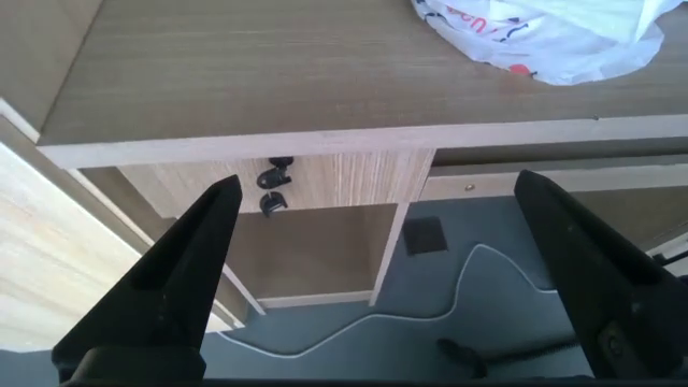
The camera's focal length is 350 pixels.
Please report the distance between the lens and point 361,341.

89.8 centimeters

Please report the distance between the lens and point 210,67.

29.4 centimeters

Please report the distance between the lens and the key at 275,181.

33.6 centimeters

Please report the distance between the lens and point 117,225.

38.5 centimeters

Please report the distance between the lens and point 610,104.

28.7 centimeters

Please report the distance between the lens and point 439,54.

31.3 centimeters

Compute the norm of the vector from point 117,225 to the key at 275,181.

19.5 centimeters

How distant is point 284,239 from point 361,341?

32.6 centimeters

